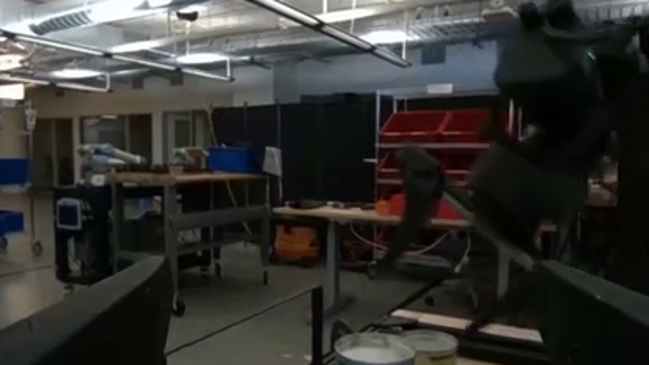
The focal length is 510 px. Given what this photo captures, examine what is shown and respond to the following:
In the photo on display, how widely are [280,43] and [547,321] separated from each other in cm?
533.0

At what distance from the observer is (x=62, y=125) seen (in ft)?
16.774

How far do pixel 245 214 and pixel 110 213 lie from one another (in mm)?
947

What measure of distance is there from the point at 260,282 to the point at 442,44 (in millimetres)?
3028

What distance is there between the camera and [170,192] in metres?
3.457

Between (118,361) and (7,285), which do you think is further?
(7,285)

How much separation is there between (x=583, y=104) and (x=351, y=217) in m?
2.913

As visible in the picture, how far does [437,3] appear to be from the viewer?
15.455 feet

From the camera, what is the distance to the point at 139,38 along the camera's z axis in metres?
5.208

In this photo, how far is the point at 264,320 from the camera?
3240 mm

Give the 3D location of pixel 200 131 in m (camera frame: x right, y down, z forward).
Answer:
(-1.272, -0.519, 5.211)

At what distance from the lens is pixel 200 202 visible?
3742 millimetres

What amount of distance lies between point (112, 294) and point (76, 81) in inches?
228.02

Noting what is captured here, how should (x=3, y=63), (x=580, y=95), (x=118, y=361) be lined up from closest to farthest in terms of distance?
1. (x=118, y=361)
2. (x=580, y=95)
3. (x=3, y=63)

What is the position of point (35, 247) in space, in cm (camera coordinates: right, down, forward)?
(-278.9, 63.0, 482.0)

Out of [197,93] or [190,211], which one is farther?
[197,93]

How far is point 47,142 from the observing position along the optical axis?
5.087 metres

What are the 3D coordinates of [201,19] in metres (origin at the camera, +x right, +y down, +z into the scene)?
(-1.244, -1.645, 5.181)

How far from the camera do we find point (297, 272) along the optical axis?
14.135 feet

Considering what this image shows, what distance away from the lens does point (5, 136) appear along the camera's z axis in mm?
4902

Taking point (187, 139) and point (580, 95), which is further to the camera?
point (187, 139)

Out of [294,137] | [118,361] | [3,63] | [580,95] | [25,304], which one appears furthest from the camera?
[3,63]

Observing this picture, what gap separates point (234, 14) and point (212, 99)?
881 millimetres
